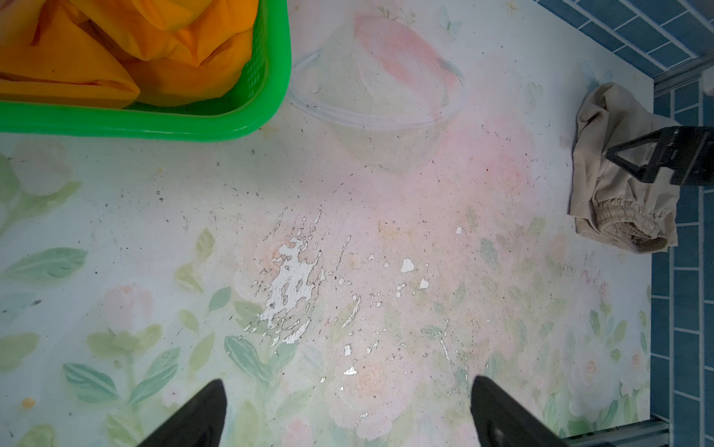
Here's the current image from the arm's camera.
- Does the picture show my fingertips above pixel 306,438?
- yes
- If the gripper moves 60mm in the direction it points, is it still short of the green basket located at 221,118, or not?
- yes
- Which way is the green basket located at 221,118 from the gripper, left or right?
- left
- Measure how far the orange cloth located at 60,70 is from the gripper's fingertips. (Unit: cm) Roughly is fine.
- approximately 25cm
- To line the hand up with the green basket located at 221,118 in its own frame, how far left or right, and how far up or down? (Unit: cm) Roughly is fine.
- left by 9cm / up by 8cm
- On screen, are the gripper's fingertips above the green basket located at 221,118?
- no
